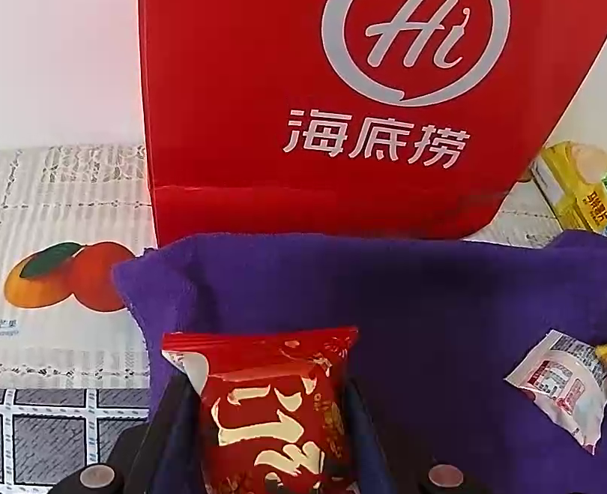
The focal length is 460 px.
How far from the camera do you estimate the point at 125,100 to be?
0.294 meters

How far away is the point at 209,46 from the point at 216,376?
0.128 metres

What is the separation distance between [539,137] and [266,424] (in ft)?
0.739

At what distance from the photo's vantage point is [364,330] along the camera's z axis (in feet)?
0.805

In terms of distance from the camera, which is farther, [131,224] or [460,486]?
[131,224]

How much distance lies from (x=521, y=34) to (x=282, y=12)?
10.9 centimetres

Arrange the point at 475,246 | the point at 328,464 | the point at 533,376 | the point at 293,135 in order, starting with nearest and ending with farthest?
1. the point at 328,464
2. the point at 293,135
3. the point at 533,376
4. the point at 475,246

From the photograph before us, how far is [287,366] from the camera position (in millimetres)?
110

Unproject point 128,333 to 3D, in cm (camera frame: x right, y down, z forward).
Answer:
(-9.1, 4.4, 22.4)

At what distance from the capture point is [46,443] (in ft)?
0.571

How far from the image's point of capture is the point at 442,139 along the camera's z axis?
0.225 m

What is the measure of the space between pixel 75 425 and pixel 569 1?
30.2 centimetres

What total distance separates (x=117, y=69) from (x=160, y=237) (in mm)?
123

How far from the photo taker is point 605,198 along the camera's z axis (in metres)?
0.322

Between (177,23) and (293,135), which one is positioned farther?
(293,135)

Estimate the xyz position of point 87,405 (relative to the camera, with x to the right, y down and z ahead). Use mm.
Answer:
(-102, 75, 191)

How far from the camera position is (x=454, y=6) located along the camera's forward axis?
0.163 m

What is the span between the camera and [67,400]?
190 millimetres

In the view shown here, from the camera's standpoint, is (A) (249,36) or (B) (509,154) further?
(B) (509,154)

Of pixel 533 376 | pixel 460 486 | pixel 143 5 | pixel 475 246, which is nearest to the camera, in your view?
pixel 460 486

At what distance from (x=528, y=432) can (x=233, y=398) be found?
0.205m

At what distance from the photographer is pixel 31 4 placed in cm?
21.9

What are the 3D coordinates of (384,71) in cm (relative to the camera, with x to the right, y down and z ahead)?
(3.6, -7.6, 18.8)
